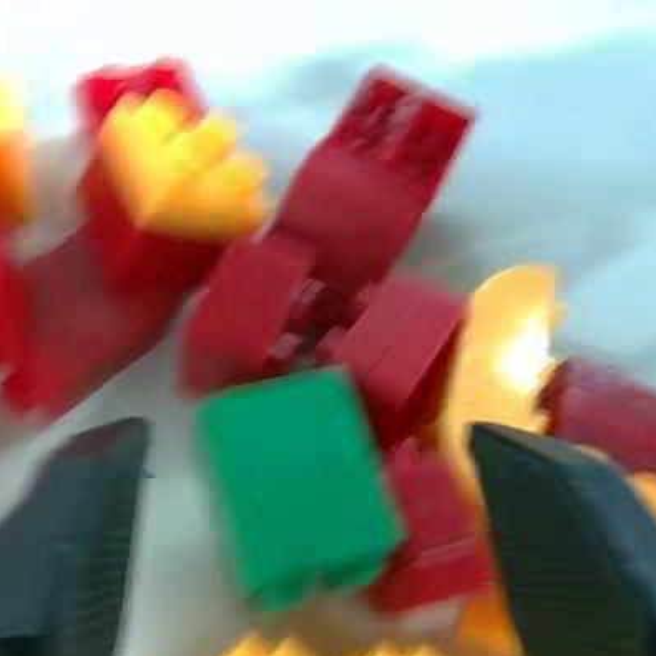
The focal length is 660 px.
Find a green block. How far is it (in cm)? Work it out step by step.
Position in the image: (304, 502)
Edge pixels: (270, 381), (329, 587)
Apparent size = √((329 − 270)² + (587 − 381)²) = 214 px
Actual size ≈ 4.2 cm
Distance from the camera = focal length × actual size ÷ apparent size = 660 × 4.2 ÷ 214 = 13.0 cm
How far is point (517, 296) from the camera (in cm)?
16.4
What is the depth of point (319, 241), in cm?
16.8
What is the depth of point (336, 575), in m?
0.123
